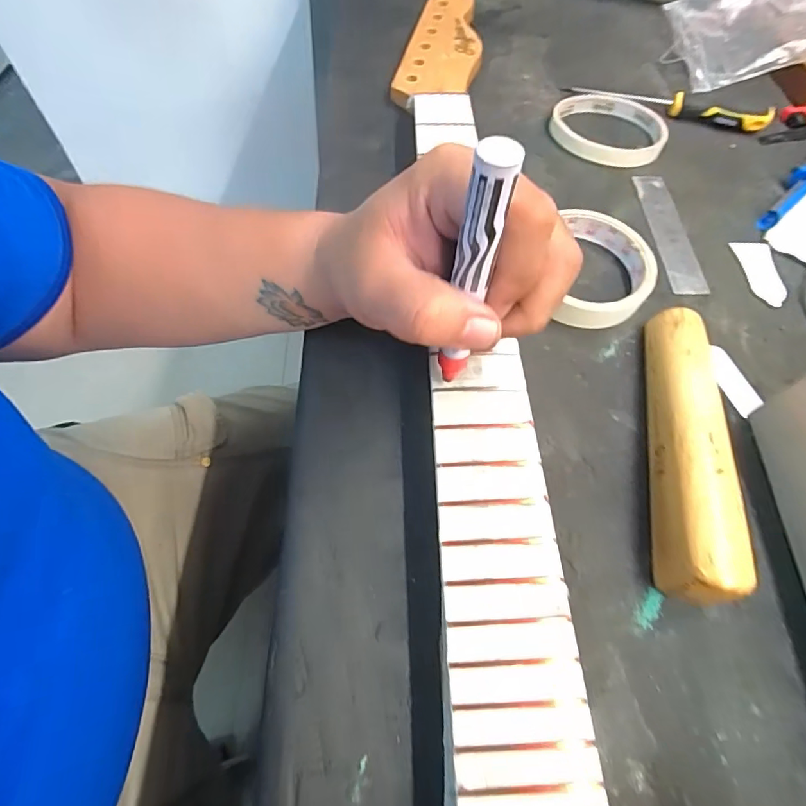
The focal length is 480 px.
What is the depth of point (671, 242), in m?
0.36
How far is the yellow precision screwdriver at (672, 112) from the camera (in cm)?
41.5
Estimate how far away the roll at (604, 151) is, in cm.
40.1
